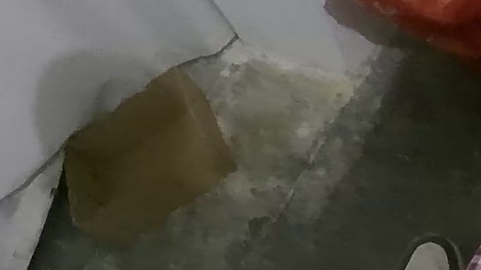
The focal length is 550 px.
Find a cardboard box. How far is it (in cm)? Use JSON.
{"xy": [141, 161], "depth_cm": 103.3}
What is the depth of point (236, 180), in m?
0.990
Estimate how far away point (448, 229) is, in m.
0.775
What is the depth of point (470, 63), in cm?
79.7
